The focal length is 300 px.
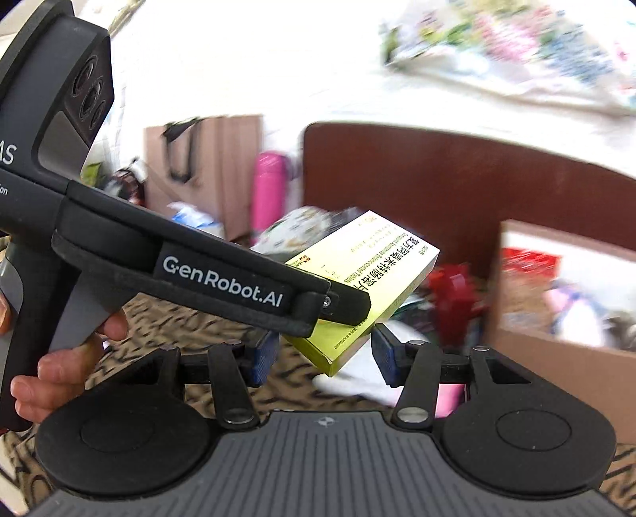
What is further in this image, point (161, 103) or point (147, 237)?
point (161, 103)

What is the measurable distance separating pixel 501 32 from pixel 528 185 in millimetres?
235

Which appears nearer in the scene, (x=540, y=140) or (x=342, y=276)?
(x=342, y=276)

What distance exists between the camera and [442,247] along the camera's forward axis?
0.460 m

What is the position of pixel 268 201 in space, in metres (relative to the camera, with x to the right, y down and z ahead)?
(-0.114, -0.114, 0.563)

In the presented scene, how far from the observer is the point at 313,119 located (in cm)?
51.7

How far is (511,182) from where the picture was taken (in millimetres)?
365

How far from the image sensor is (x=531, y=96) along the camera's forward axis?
0.997 ft

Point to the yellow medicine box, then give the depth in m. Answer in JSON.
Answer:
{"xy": [370, 275], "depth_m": 0.159}

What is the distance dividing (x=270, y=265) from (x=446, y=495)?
7.1 cm

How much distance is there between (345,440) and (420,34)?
48.6 cm

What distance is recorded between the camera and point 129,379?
0.065m

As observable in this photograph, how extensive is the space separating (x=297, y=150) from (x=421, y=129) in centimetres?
24.9

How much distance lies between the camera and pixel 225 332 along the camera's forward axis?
0.355 meters

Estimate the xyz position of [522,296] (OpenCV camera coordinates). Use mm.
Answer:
(242, 45, 309)

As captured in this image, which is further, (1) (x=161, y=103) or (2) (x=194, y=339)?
(1) (x=161, y=103)

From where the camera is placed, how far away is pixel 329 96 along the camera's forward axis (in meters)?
0.485

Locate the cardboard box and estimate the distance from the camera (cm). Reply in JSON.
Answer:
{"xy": [564, 358], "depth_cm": 15.7}

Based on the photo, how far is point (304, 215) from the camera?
0.465 metres
